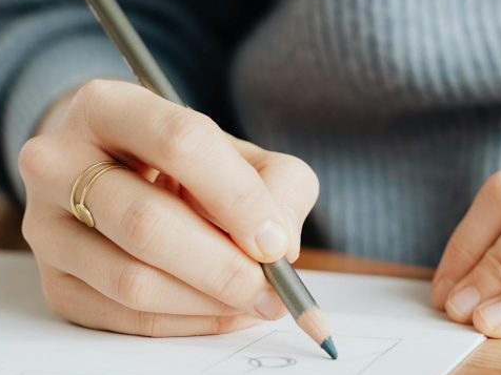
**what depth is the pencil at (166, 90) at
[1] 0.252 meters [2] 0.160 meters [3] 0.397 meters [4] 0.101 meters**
3

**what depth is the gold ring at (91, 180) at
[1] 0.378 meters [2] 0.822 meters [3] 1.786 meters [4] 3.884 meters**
1

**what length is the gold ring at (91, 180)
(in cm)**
1.7 centimeters

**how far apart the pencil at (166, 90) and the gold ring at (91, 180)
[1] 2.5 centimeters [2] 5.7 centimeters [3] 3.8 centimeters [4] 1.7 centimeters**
3

